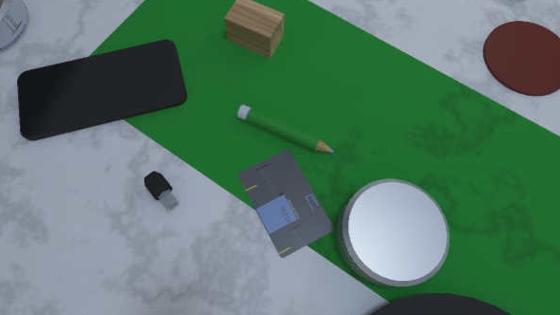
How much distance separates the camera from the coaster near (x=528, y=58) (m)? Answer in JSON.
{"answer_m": 0.384}
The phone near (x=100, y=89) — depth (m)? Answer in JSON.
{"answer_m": 0.354}
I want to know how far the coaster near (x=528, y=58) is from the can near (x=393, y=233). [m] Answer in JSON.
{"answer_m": 0.251}
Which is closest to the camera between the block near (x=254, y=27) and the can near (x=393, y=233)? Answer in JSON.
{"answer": "can"}
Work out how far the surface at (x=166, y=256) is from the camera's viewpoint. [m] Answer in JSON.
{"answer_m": 0.312}
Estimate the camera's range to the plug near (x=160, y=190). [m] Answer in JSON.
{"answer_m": 0.317}
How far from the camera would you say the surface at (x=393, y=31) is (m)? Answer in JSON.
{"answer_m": 0.396}
